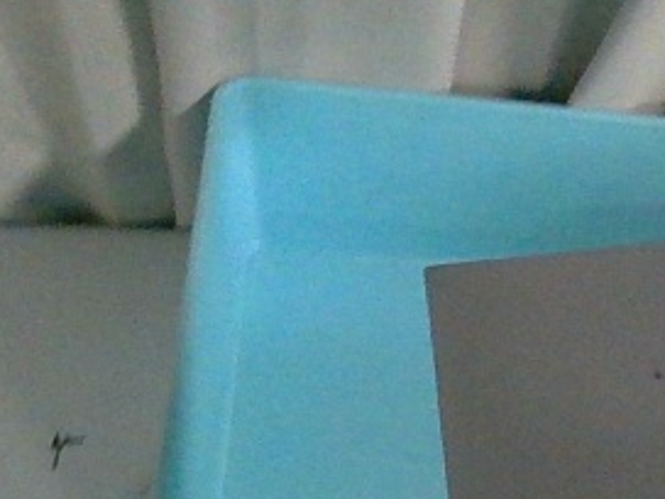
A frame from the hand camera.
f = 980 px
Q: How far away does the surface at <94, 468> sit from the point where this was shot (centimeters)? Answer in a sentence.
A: I'd estimate 40.5 centimeters.
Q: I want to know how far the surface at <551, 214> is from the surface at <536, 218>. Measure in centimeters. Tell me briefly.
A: Roughly 0.7 centimeters in a straight line.
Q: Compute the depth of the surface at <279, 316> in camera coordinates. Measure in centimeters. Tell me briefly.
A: Estimated at 44.9 centimeters.
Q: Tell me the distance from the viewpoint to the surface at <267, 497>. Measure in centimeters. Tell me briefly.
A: About 39.5 centimeters.
